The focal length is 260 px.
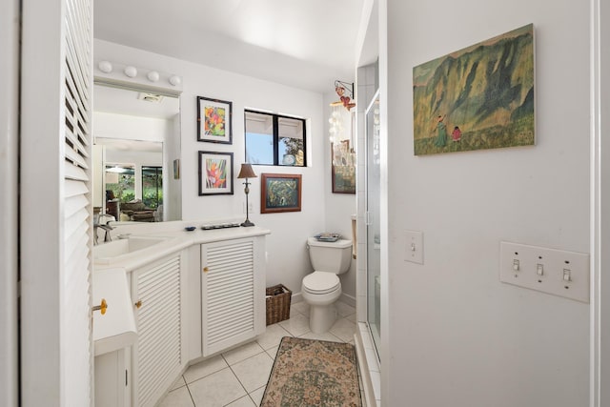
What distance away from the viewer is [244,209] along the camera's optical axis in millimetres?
2646

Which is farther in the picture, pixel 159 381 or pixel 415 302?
pixel 159 381

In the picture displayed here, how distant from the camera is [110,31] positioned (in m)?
1.87

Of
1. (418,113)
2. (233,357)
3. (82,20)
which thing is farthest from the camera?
(233,357)

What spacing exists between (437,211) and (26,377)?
1071 mm

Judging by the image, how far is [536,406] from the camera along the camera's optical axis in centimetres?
77

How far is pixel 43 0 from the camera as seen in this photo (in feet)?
1.02

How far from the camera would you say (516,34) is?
2.55 feet

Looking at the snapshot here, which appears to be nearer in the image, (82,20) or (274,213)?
(82,20)

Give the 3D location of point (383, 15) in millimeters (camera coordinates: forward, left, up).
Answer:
(1170, -348, 832)

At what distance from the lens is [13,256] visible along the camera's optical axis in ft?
0.98

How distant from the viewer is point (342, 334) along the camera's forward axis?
2.38 metres

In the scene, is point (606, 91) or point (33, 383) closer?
point (33, 383)

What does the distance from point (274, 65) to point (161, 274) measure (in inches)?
76.7

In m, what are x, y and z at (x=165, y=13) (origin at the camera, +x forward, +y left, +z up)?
(1.70, 0.90, 1.22)

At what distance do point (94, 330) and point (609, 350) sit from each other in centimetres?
131

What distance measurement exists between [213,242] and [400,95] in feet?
5.10

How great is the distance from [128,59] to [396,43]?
2056 mm

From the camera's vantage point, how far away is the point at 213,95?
244 cm

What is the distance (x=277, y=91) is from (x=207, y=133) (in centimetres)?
93

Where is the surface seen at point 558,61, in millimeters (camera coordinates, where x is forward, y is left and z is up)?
(712, -682, 383)

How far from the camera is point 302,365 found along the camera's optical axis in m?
1.95

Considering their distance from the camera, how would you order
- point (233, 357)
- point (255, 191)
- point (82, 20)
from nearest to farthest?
point (82, 20) < point (233, 357) < point (255, 191)
